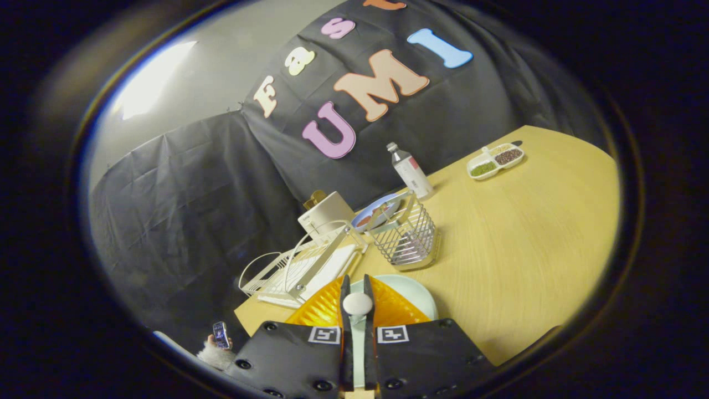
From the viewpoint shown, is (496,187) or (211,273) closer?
(496,187)

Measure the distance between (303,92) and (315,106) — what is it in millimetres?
132

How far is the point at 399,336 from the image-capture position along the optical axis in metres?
0.060

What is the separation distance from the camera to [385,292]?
4.47 inches

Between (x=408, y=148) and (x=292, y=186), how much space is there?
0.828 m

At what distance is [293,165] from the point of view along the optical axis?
1.093 m

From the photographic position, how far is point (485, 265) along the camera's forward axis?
0.171 metres

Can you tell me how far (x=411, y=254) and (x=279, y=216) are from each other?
988 millimetres

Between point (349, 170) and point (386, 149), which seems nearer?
point (386, 149)

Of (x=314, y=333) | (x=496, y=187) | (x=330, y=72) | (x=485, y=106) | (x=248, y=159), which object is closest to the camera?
(x=314, y=333)

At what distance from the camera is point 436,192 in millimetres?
478

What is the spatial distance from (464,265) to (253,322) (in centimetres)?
63.1

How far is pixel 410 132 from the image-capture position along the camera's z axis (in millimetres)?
680

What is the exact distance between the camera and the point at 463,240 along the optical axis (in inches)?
9.50

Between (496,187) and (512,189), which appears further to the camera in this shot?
(496,187)

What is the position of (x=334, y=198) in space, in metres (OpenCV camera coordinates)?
(-0.092, -0.036, 0.712)

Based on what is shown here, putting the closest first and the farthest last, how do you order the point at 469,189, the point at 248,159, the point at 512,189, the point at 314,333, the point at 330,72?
the point at 314,333 → the point at 512,189 → the point at 469,189 → the point at 330,72 → the point at 248,159

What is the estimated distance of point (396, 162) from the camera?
0.459m

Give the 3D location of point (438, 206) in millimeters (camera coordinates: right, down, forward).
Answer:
(189, 1, 396)

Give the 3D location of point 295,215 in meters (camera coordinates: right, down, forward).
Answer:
(-0.409, 0.064, 1.136)

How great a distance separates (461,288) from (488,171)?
311 mm

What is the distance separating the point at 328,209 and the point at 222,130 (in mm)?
1183

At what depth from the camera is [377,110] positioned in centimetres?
68.7
